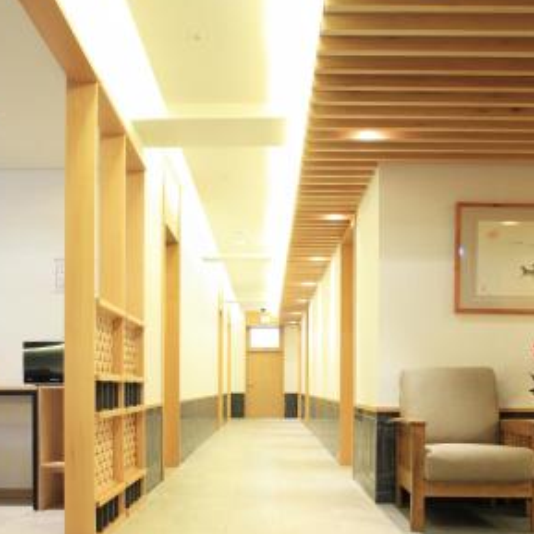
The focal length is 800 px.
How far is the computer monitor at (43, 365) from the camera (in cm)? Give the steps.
Edge pixels: (43, 340), (43, 383)
Real size ≈ 31.2 cm
Size in pixels = 383 - 340 = 43 px
Depth = focal length · real size / size in pixels = 800 · 31.2 / 43 = 580.5 cm
